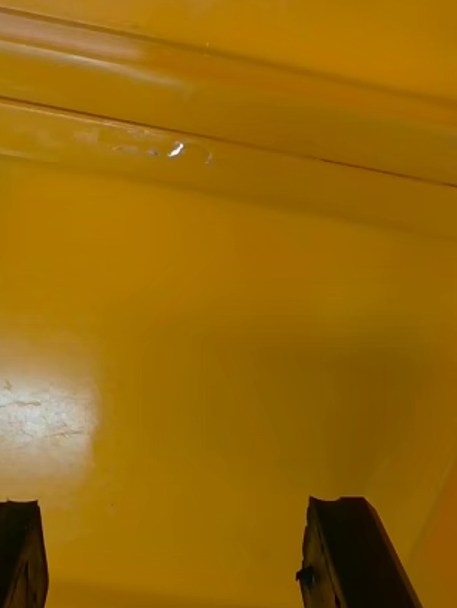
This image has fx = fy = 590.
Pixel column 161, row 180 lies at roughly 0.155 m from the camera.
Checking pixel column 39, row 202 against pixel column 259, row 488, the farther from the camera turns out to be pixel column 259, row 488.
Of pixel column 267, row 406 and pixel column 349, row 183, the shallower in depth is pixel column 349, row 183.
The direct distance between pixel column 259, row 488 and pixel column 3, row 217 works out to 0.171 m.
Pixel column 21, row 149 and pixel column 267, row 406 are 0.163 m apart.
